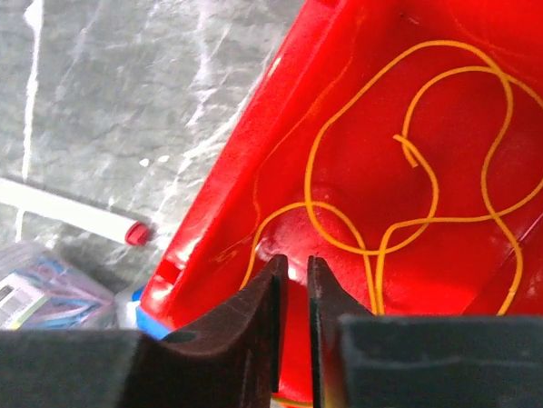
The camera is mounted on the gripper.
### Judging by the camera image, is 'the gripper is not to the left of the barcode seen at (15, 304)' true or false?
True

### If you stood beside the camera facing the same way as the lens, which side is the barcode on, left or right?
Left

